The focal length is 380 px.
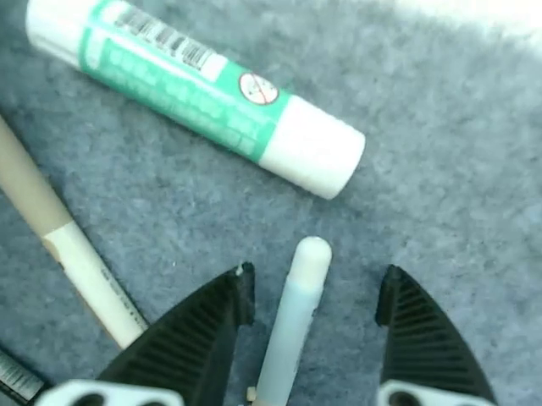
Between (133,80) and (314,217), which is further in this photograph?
(314,217)

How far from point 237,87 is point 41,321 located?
111 mm

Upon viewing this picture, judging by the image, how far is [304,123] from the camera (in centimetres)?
9.1

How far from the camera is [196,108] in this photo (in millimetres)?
89

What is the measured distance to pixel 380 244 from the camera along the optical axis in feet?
0.392

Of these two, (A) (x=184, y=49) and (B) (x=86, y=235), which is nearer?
(A) (x=184, y=49)

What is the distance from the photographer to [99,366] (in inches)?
5.55

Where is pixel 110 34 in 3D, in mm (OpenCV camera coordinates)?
(-37, -37, 84)

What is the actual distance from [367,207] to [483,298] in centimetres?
5.1

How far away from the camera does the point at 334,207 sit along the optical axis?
0.116m

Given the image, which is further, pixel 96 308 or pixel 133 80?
pixel 96 308

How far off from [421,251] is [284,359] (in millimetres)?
56

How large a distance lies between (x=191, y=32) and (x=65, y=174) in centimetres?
5.7

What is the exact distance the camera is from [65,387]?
70mm

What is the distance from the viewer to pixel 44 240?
0.368 ft

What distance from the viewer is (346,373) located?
0.139 meters

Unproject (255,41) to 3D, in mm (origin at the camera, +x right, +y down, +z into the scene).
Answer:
(-7, -42, 100)

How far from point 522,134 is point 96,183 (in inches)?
4.87

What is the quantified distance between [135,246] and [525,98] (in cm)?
12.2

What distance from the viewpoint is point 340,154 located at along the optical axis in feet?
0.303

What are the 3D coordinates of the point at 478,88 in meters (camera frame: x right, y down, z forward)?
(0.053, -0.031, 0.103)
